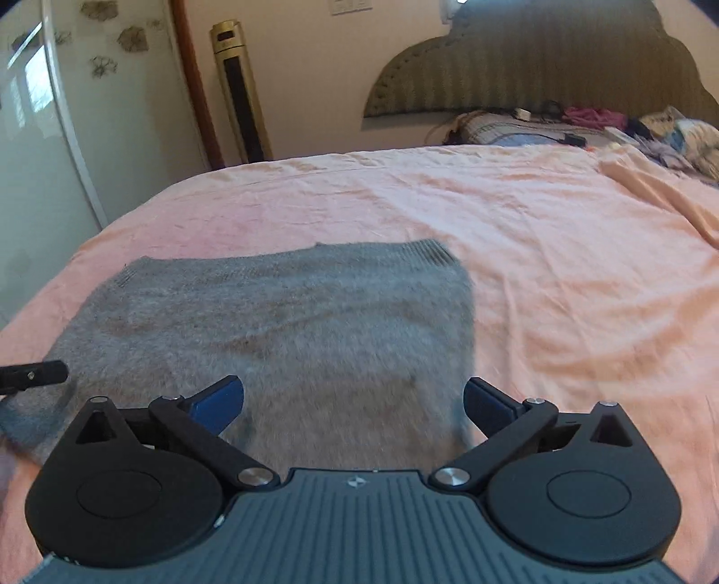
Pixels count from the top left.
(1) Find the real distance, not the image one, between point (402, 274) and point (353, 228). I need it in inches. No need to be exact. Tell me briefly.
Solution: About 5 inches.
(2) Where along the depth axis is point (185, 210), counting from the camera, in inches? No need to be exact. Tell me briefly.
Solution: Its depth is about 21 inches.
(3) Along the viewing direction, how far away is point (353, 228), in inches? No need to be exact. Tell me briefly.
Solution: Depth: 15 inches.
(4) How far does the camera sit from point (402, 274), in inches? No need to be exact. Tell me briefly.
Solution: Approximately 11 inches.
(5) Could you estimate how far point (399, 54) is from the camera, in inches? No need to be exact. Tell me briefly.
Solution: I'd estimate 41 inches.
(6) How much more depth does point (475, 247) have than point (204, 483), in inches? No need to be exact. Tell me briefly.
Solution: Estimated 10 inches.
